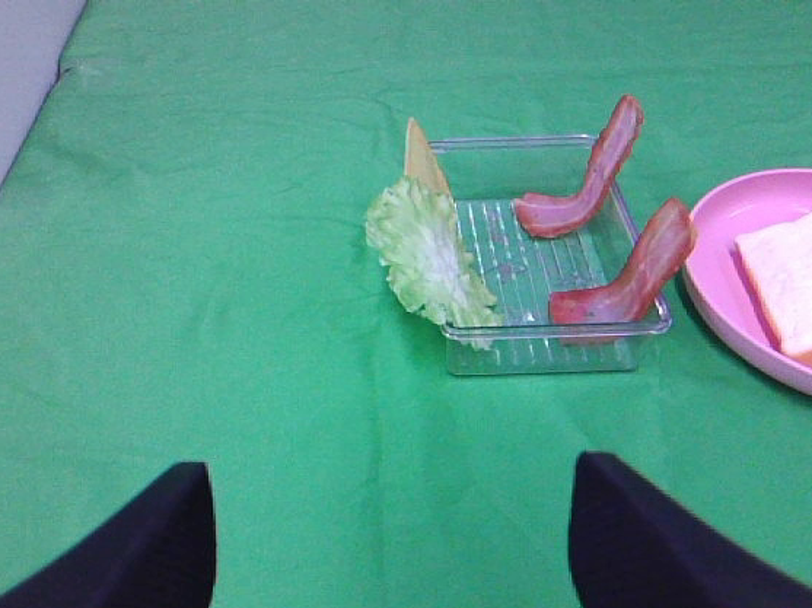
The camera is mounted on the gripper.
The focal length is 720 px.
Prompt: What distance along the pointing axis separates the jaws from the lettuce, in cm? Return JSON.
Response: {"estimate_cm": 33}

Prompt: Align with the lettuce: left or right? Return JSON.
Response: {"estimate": "right"}

